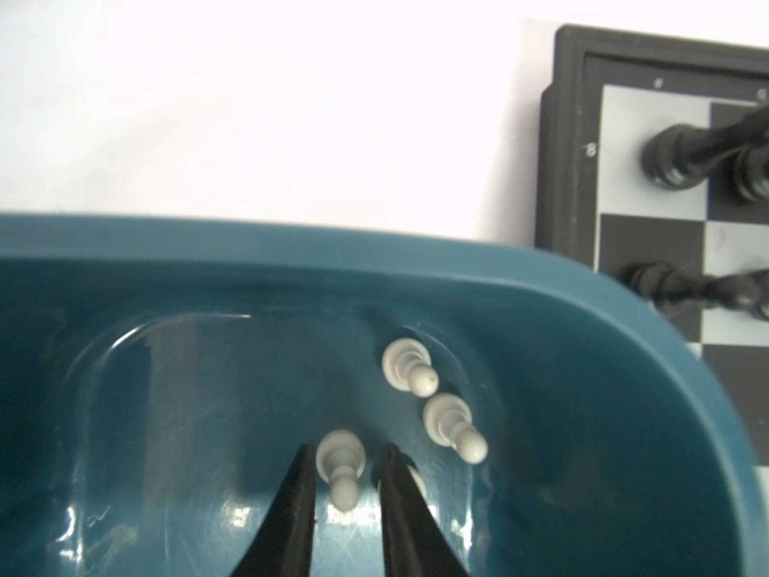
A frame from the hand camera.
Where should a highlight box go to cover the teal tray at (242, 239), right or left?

left

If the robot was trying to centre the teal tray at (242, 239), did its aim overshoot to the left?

no

